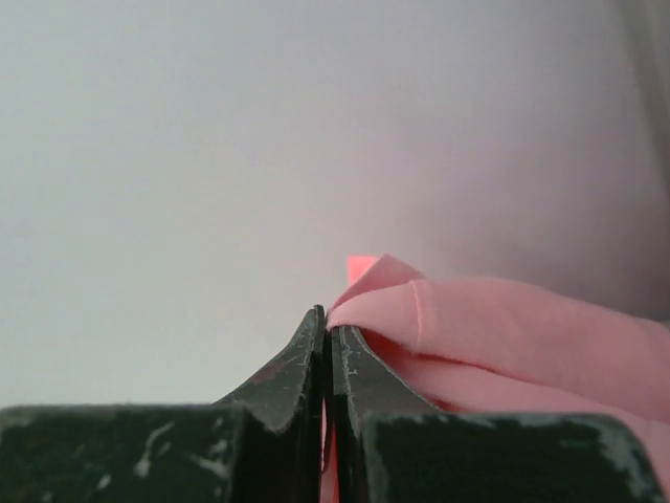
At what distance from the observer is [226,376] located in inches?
13.82

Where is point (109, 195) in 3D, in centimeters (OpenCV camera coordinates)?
(-11.5, -2.8, 23.1)

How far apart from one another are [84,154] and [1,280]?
0.119 meters

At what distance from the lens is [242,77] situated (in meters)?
0.191

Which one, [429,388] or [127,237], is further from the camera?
[127,237]

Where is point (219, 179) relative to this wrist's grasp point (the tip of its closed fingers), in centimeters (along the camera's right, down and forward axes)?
(-5.6, -5.7, 7.7)

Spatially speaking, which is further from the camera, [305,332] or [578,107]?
[578,107]

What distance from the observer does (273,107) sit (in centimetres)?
20.0

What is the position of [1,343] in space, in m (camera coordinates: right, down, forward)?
(-0.232, 0.064, 0.315)

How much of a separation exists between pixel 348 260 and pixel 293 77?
10.0 centimetres

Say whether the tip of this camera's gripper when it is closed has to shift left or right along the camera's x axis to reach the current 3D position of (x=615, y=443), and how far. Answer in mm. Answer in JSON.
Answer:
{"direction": "right", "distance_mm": 22}

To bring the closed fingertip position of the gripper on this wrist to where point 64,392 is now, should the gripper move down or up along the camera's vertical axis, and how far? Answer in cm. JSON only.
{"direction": "down", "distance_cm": 9.1}

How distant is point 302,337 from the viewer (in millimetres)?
114

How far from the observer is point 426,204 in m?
0.239

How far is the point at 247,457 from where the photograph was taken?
0.109ft

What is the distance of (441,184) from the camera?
23.0 cm

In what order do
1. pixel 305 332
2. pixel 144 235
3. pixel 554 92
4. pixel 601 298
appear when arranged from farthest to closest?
pixel 601 298 → pixel 144 235 → pixel 554 92 → pixel 305 332

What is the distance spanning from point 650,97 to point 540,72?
0.047 metres

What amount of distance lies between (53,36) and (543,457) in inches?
8.54

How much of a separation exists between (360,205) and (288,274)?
2.60 inches

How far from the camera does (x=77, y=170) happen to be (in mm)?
221

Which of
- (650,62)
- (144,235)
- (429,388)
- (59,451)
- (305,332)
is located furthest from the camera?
(144,235)

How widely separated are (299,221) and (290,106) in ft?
0.217

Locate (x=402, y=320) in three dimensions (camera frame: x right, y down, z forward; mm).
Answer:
(23, 23, 153)

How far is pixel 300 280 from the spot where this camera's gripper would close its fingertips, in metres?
0.129

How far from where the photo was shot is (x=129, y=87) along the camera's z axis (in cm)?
19.3
